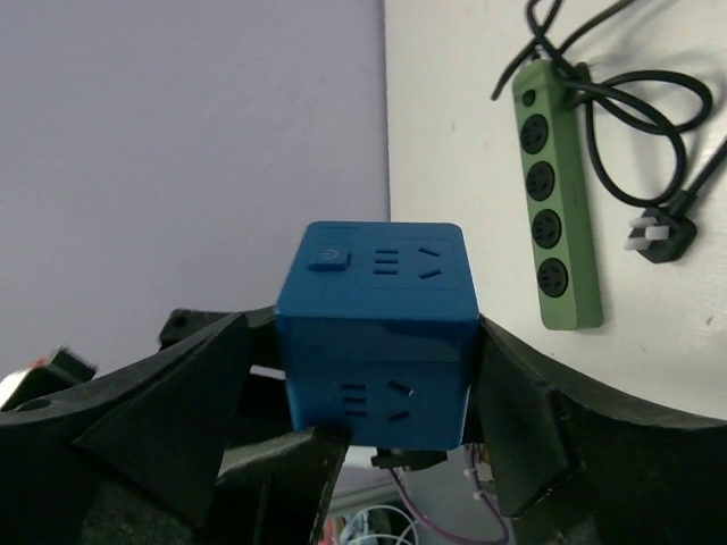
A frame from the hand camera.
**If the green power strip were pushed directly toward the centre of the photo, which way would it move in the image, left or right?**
left

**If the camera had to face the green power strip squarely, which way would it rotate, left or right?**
right

